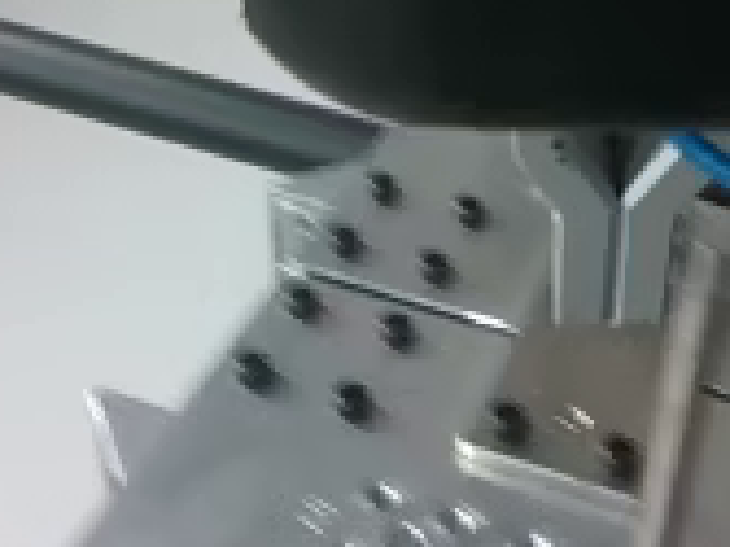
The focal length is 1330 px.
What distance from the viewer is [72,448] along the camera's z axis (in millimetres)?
1321

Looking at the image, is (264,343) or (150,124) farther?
(150,124)

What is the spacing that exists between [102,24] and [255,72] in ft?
0.78

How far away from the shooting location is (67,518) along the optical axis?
126.5 centimetres

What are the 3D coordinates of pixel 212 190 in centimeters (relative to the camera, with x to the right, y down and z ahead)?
(-17.8, -9.8, 158.3)

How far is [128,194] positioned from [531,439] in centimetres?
128.2

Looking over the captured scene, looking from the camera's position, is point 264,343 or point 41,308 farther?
point 41,308

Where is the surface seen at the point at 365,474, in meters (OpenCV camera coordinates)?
(0.000, 0.052, 0.348)

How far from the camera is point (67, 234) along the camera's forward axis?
1.53m

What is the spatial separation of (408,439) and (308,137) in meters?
0.19

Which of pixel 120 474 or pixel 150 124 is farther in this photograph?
pixel 150 124

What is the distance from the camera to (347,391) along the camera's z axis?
36.7 centimetres

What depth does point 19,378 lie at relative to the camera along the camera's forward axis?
1.38 meters

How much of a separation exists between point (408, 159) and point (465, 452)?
5.24 inches

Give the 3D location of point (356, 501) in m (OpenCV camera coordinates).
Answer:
(-0.002, 0.057, 0.341)

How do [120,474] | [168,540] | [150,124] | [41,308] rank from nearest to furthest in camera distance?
[168,540], [120,474], [150,124], [41,308]

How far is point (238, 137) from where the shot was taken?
52.1cm

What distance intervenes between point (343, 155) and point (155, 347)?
3.050 feet

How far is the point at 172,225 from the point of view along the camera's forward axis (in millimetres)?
1542

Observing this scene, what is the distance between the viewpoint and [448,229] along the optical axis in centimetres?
42.2

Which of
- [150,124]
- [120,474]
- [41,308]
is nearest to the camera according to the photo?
[120,474]

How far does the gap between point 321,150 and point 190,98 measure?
0.188 feet

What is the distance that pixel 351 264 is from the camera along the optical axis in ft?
1.35
